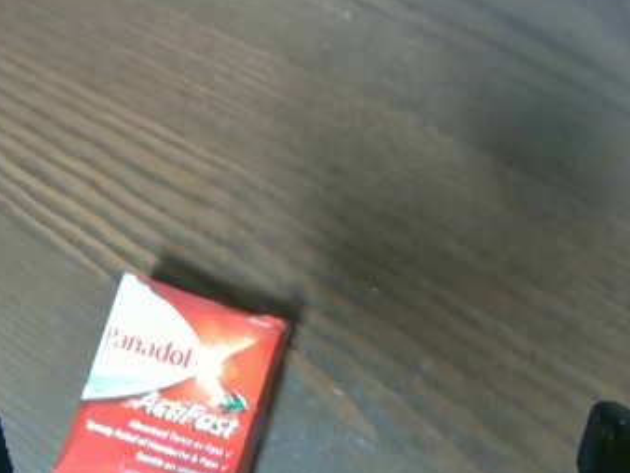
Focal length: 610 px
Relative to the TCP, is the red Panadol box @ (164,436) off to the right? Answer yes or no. No
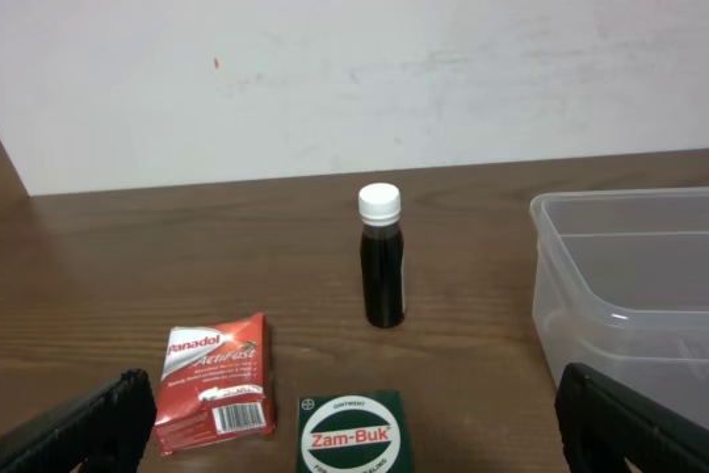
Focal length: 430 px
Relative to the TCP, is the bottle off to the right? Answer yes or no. Yes
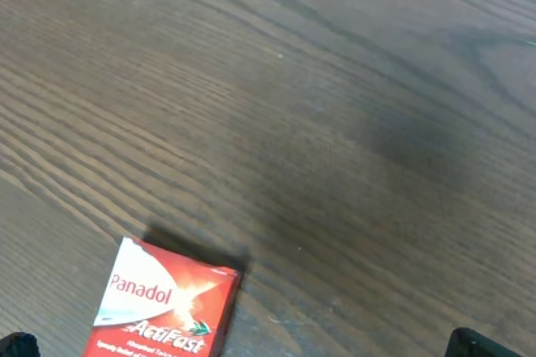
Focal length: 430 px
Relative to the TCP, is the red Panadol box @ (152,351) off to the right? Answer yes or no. No
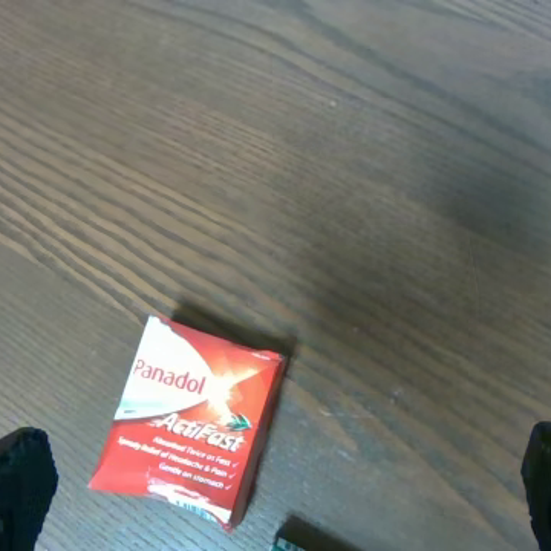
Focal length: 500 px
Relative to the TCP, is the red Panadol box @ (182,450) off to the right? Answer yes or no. No
